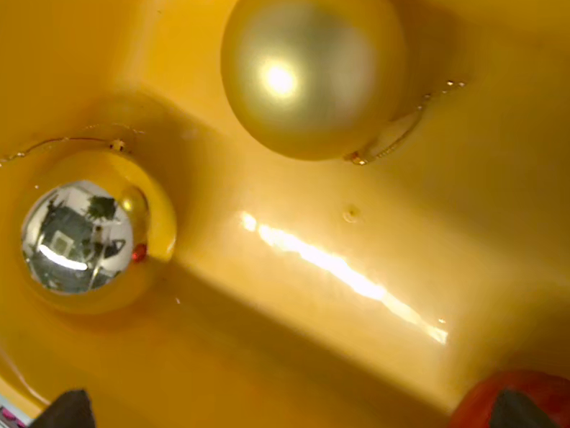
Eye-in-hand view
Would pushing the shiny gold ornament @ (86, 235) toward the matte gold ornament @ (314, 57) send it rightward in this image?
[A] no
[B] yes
B
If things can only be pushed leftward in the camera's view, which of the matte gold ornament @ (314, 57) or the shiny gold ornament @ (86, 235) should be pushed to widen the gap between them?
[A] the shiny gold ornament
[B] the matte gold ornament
A
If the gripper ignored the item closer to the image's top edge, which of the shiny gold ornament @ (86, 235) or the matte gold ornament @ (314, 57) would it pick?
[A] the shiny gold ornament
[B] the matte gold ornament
A
